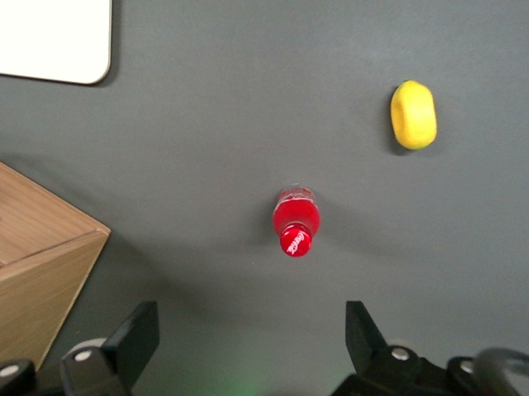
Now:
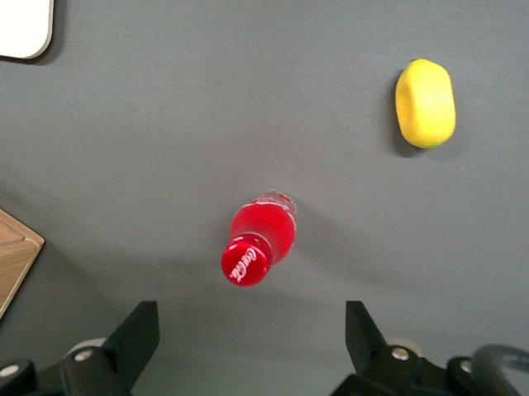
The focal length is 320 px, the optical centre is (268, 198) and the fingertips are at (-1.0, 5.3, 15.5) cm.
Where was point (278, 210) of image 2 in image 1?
[308, 204]
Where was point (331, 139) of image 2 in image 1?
[340, 143]
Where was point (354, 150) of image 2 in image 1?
[359, 151]
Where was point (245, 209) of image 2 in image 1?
[285, 204]
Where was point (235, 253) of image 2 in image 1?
[289, 236]
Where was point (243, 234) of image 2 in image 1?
[292, 223]
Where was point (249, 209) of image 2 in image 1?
[288, 204]
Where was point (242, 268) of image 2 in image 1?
[295, 245]
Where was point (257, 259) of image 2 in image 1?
[304, 239]
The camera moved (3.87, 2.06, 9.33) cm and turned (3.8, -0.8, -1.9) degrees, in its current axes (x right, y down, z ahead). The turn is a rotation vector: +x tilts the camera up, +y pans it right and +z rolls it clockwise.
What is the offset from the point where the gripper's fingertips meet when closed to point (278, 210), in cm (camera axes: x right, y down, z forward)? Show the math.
In image 1: (308, 204)
Lens distortion: small
Without the rotation = (308, 204) rotated by (-3.8, 0.8, 1.9) degrees = (312, 227)
Shift in x = 312 − 278 = 34 px
Pixels from centre = 312 − 268 = 44 px
Depth = (focal length × move right − pixels from centre × move ahead) ÷ shift = (320 × 3.87 − 44 × 9.33) ÷ 34 = (1238.4 − 410.52) ÷ 34 = 827.88 ÷ 34 = 24.3 cm
Right of the camera = (x − centre x) × depth ÷ focal length = (278 − 268) × 24.3 ÷ 320 = 0.8 cm
Down from the camera = (y − centre y) × depth ÷ focal length = (210 − 198) × 24.3 ÷ 320 = 0.9 cm
From the fingertips = (right, down, depth) − fingertips = (0.8, 0.9, 24.3) − (-1.0, 5.3, 15.5) = (1.8, -4.4, 8.8) cm
Is that point where the fingertips would close? no
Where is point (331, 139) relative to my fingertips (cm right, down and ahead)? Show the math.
In image 1: (340, 143)
Lens distortion: small
Without the rotation = (340, 143) rotated by (-3.8, 0.8, 1.9) degrees = (345, 167)
Shift in y = 167 − 139 = 28 px
Pixels from centre = 167 − 198 = -31 px
Depth = (focal length × move down − pixels from centre × move ahead) ÷ shift = (320 × 2.06 − (-31) × 9.33) ÷ 28 = (659.2 − (-289.23)) ÷ 28 = 948.43 ÷ 28 = 33.9 cm
Right of the camera = (x − centre x) × depth ÷ focal length = (331 − 268) × 33.9 ÷ 320 = 6.7 cm
Down from the camera = (y − centre y) × depth ÷ focal length = (139 − 198) × 33.9 ÷ 320 = -6.3 cm
From the fingertips = (right, down, depth) − fingertips = (6.7, -6.3, 33.9) − (-1.0, 5.3, 15.5) = (7.7, -11.6, 18.4) cm
Is that point where the fingertips would close? no
